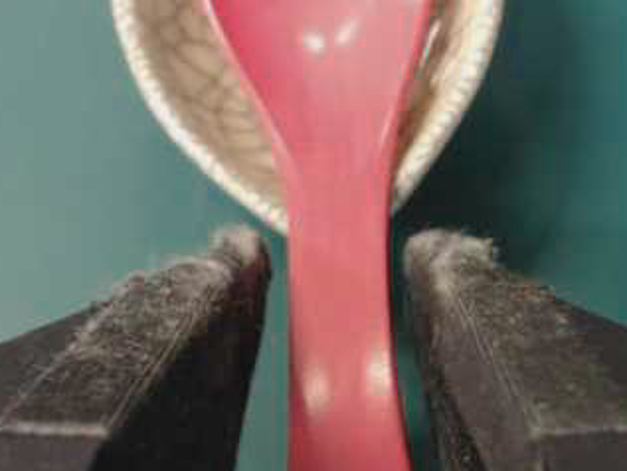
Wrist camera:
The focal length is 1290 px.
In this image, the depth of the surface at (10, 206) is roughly 209 mm.
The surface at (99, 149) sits 215 mm from the camera.
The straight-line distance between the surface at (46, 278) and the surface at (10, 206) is 15 mm.
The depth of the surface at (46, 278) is 202 mm.
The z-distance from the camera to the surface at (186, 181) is 210 mm.
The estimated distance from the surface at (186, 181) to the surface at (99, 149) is 16 mm.
